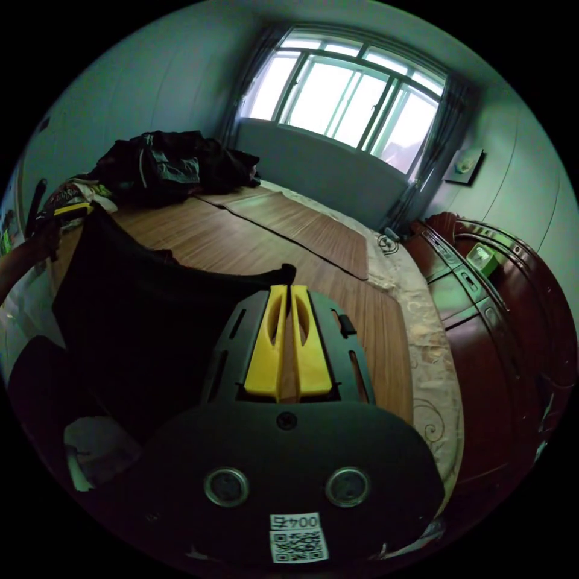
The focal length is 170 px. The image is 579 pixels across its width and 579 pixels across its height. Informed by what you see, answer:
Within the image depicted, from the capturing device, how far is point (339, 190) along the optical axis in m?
1.621

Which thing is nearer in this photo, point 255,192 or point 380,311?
point 380,311

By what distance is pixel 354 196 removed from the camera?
63.27 inches

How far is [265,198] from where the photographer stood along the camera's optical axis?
90.2 centimetres

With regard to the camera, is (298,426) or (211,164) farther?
(211,164)

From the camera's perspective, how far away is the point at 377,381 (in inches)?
13.12

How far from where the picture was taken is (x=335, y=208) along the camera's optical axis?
1.729m

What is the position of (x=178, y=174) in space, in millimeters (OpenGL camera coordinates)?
(-515, 547, -549)

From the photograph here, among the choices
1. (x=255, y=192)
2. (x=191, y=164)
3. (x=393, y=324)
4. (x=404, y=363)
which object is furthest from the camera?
(x=255, y=192)

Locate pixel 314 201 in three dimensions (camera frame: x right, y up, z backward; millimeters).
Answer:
(189, 743, -1236)

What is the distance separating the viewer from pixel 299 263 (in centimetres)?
55.5

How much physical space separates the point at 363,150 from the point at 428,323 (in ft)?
6.310

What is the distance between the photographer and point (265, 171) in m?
1.703

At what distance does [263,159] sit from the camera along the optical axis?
162.3cm

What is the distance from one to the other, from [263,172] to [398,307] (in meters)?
2.042

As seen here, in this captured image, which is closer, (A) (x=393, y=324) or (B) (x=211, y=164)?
(A) (x=393, y=324)

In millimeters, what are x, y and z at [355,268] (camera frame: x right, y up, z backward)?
(272, 108, -674)

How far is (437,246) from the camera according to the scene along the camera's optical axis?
79.7 cm

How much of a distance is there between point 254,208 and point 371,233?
35.41 inches

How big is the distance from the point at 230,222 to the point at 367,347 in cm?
63.4

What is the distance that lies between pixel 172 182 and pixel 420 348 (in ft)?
3.777

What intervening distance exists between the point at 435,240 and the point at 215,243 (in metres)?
1.288

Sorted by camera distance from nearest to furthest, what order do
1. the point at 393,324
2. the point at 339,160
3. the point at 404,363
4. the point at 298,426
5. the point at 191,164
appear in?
the point at 298,426 → the point at 404,363 → the point at 393,324 → the point at 191,164 → the point at 339,160
